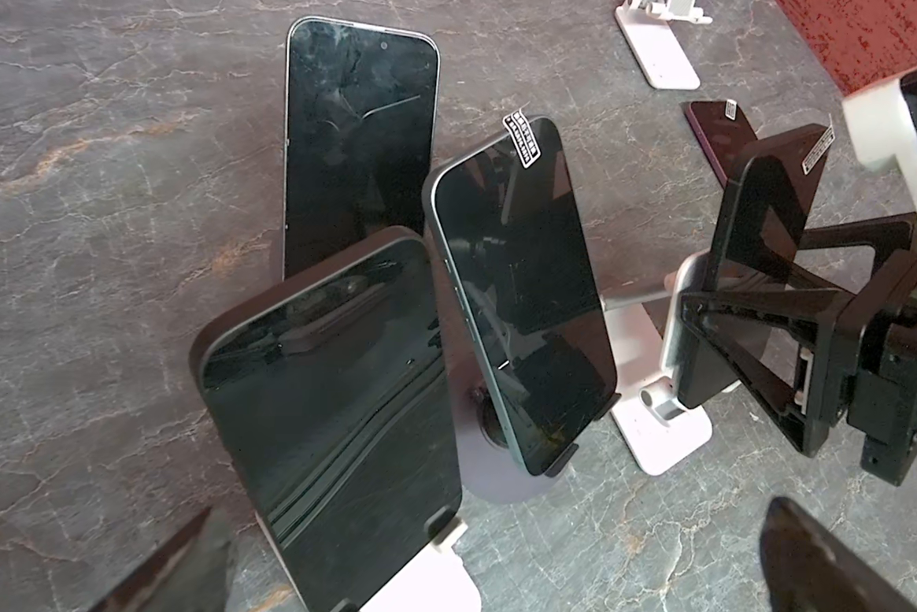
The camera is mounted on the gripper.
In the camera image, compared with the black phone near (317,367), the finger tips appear lower.
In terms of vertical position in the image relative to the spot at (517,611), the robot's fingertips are further up.
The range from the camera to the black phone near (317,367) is 153 millimetres.
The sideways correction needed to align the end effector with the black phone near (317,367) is 51 millimetres to the left.
